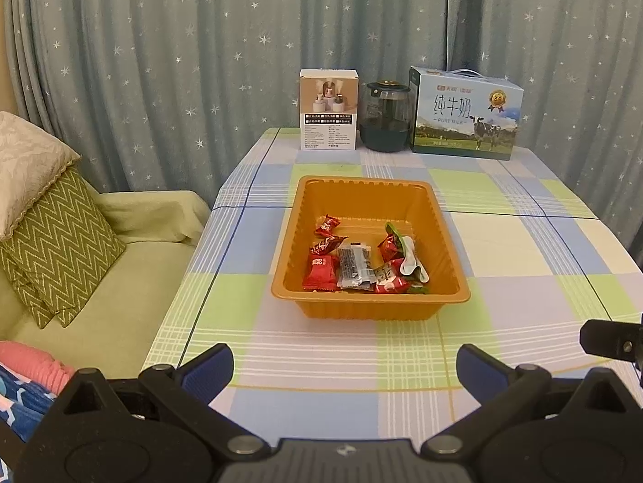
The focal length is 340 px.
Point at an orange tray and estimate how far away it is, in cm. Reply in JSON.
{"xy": [363, 204], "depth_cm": 55.8}
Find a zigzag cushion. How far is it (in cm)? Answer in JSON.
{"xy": [64, 246], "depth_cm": 74.6}
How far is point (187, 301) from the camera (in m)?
0.419
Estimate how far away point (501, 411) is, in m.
0.069
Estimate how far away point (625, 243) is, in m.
1.116
